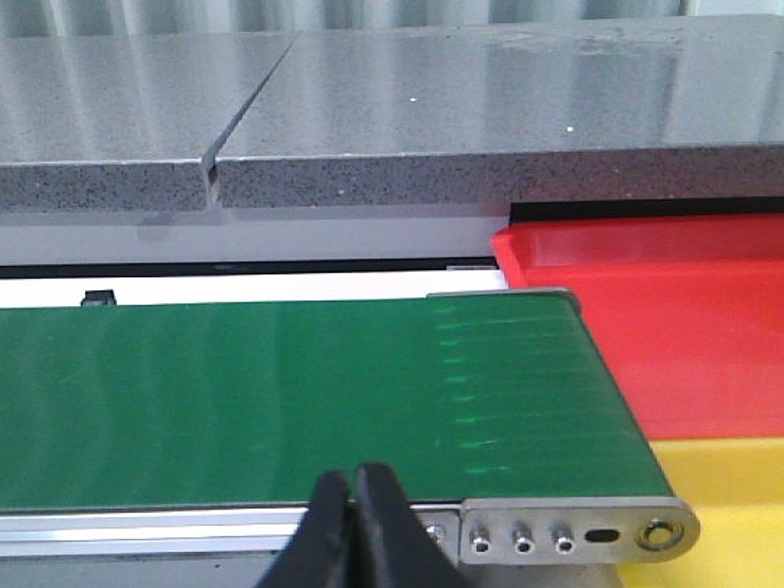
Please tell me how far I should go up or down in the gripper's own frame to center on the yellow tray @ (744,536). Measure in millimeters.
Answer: down 126 millimeters
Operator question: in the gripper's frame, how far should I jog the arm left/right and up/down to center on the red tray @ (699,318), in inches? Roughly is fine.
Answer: right 9 inches, down 4 inches
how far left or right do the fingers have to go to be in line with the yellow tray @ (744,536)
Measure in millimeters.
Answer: right 171 millimeters
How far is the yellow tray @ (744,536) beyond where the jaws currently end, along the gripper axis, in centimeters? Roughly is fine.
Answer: about 17 centimeters
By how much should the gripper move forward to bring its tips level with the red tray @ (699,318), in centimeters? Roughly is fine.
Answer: about 36 centimeters
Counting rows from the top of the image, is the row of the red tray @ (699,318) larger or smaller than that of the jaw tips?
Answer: smaller
